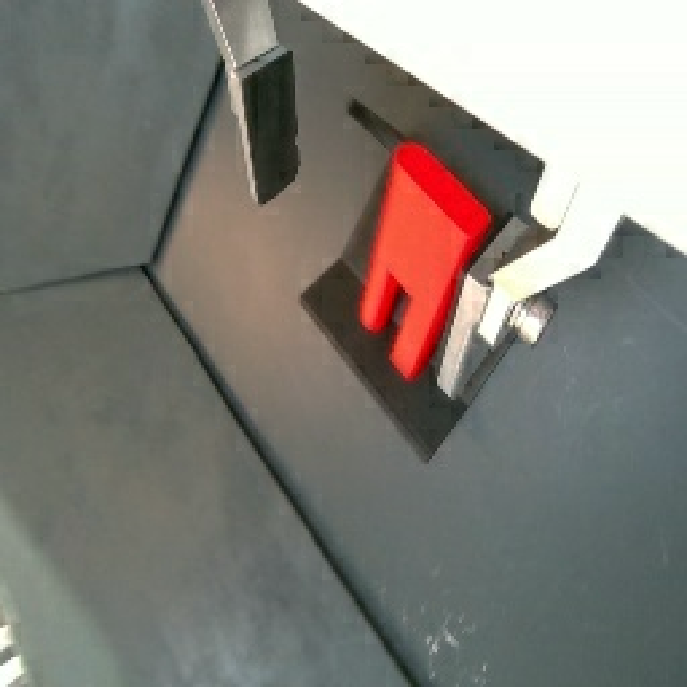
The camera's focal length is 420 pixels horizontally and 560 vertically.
What is the true 3D distance from the spot at column 664, row 626 to the spot at column 476, row 548? Tell me briefly.
=> Approximately 0.102 meters.
How far do you reckon the spot at column 395, row 543 is from the spot at column 645, row 524? Tell me briefly.
=> Approximately 0.156 meters.
Please tell me the depth of the spot at column 664, row 626 as seen from the camera. Tell me briefly.
=> About 0.231 meters.
Which lies at a shorter distance from the camera: the spot at column 645, row 524 or the spot at column 476, row 548? Tell me briefly.
=> the spot at column 645, row 524
Is the spot at column 267, row 489 farther from the camera than the spot at column 425, row 524, or is it the other way around? Tell me briefly.
=> the spot at column 267, row 489
Could you estimate how far the spot at column 395, row 543 is from the camera? Tell me briefly.
=> Roughly 0.312 meters from the viewpoint.
Quick one: depth of the spot at column 393, row 363? Tell me briefly.
=> Somewhere near 0.277 meters.
how far is the spot at column 425, row 524 from the spot at column 393, row 363 in real life
Tell me briefly.
=> That's roughly 0.093 meters.
